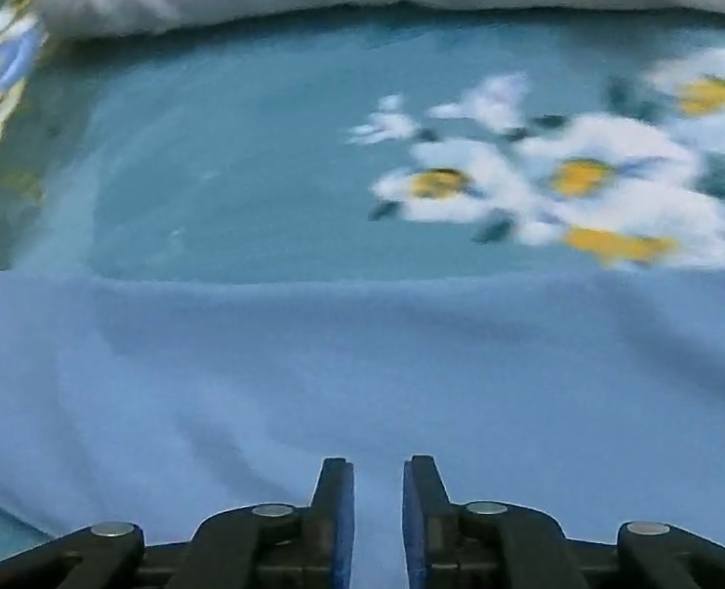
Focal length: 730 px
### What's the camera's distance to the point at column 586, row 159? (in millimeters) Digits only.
320

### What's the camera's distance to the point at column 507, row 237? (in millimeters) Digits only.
316

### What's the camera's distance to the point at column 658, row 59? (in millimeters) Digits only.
327

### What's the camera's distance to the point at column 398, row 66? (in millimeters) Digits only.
375

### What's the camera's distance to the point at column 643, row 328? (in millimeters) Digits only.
277

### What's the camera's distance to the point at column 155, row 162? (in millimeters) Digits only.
399

